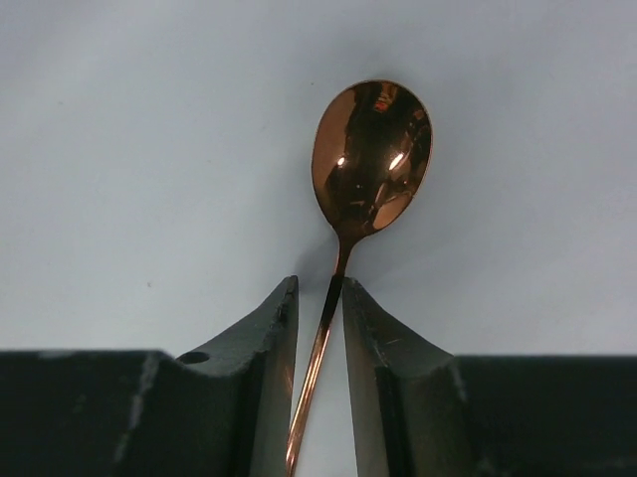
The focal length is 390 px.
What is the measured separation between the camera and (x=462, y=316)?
0.157 metres

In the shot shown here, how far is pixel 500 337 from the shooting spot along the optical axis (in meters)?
0.157

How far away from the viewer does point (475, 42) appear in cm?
13.9

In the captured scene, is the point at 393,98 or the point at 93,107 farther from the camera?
the point at 93,107

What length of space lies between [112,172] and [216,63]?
0.061m

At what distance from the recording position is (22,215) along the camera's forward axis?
0.163m

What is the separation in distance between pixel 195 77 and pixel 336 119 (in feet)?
0.195

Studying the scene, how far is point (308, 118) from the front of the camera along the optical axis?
0.148m

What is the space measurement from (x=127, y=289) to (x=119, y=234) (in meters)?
0.024

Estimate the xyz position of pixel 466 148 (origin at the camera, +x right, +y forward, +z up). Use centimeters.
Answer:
(5.4, 14.6, 3.5)

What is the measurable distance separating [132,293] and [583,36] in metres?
0.200

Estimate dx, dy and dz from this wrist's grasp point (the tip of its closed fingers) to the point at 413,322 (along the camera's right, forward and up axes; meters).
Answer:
(0.038, 0.009, -0.016)

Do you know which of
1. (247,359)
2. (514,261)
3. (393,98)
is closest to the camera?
(247,359)

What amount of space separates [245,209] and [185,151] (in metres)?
0.033

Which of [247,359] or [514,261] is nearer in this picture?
[247,359]

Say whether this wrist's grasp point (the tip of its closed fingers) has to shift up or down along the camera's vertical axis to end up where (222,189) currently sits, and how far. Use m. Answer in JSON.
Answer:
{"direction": "up", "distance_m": 0.038}

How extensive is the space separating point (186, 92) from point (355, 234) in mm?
85

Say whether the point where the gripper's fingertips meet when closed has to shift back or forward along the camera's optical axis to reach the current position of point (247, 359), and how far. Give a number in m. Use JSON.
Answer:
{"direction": "back", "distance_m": 0.076}

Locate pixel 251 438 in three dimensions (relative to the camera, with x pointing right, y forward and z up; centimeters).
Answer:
(-1.1, 6.2, -3.2)

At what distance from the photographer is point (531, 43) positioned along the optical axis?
13.8cm

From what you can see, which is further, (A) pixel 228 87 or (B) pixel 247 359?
(A) pixel 228 87

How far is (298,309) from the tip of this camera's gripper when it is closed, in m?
0.013

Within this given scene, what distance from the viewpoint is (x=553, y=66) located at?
139 mm

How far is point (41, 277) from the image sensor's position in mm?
167

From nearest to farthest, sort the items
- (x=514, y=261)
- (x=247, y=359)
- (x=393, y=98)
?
1. (x=247, y=359)
2. (x=393, y=98)
3. (x=514, y=261)

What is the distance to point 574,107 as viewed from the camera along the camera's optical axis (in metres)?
0.141

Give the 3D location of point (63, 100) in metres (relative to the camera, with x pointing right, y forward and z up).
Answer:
(-0.104, 0.153, 0.056)
